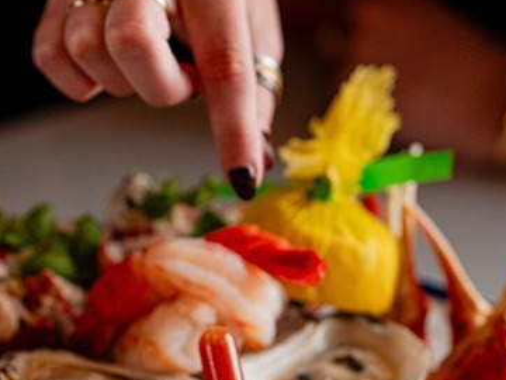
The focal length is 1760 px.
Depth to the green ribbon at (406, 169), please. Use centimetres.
71.2 cm.
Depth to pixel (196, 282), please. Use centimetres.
68.3 cm.
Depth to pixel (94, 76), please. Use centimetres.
69.3 cm.
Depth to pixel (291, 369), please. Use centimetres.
69.8 cm.
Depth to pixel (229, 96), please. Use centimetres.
66.6 cm.
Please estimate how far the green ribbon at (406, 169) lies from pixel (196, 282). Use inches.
4.1 in.
